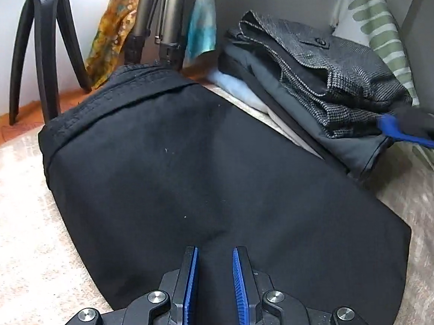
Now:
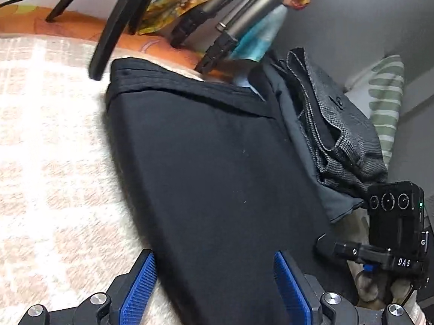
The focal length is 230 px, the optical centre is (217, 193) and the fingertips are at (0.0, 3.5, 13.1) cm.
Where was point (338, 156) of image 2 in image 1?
[336, 97]
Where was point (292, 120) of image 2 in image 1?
[275, 86]
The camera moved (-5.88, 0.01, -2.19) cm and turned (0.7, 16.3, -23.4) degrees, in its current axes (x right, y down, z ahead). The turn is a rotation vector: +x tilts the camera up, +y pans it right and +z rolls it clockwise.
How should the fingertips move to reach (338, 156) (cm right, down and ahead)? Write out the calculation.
Same point in image 1: (336, 97)
Lens distortion: too large to triangulate
Estimated depth ≈ 24.6 cm
Right of the camera ≈ 14.6 cm
Down from the camera ≈ -4.5 cm
From the fingertips = (right, down, depth) - fingertips = (14.6, -4.5, 24.6) - (0.0, 3.5, 13.1) = (14.6, -8.0, 11.5) cm
Between the fingers? no
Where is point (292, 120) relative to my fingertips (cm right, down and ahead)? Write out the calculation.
Same point in image 1: (275, 86)
Lens distortion: large, but it mostly cancels out here
With the camera's turn undone = (275, 86) rotated by (-0.7, -16.3, 23.4) degrees = (245, 112)
Shift in x = 245 - 292 = -47 px
Pixels from centre = 245 - 217 = 28 px
Depth = (focal length × move right - pixels from centre × move ahead) / shift = (230 × (-5.88) - 28 × (-2.19)) / (-47) = (-1352.4 - (-61.32)) / (-47) = -1291.08 / (-47) = 27.5 cm
Right of the camera ≈ 9.8 cm
Down from the camera ≈ -9.5 cm
From the fingertips = (right, down, depth) - fingertips = (9.8, -9.5, 27.5) - (0.0, 3.5, 13.1) = (9.8, -13.0, 14.4) cm
Between the fingers? no
